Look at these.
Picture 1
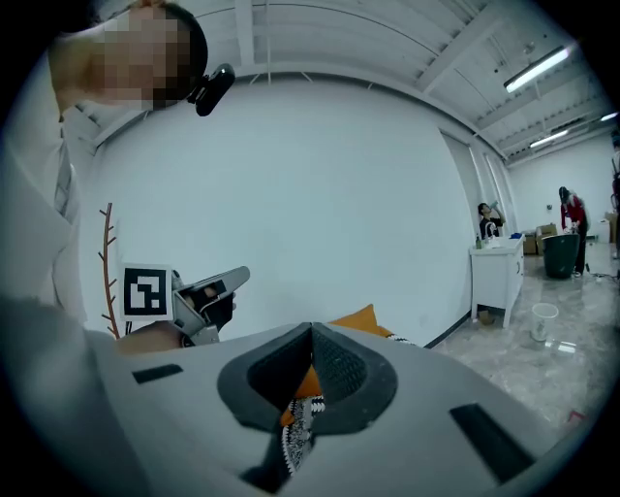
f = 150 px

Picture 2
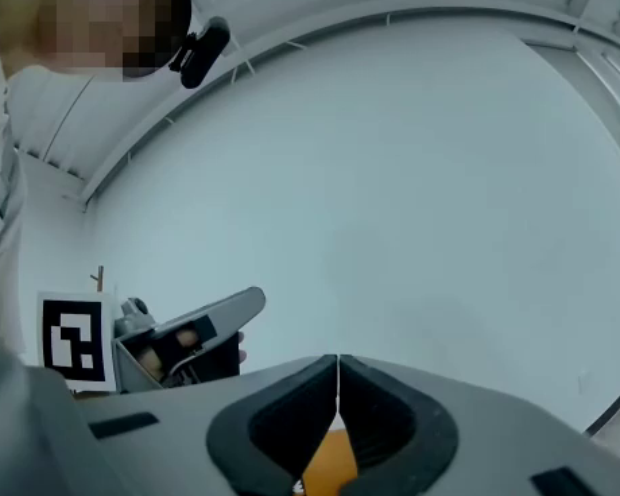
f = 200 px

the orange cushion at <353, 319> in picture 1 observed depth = 68.8 centimetres
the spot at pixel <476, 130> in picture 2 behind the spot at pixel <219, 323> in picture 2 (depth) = 46.6 centimetres
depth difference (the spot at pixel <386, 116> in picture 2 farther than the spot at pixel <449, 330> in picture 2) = 23.5 centimetres
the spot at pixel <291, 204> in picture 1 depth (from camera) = 85.2 centimetres
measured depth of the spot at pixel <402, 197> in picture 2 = 68.5 centimetres
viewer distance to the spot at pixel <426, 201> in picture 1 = 103.9 centimetres
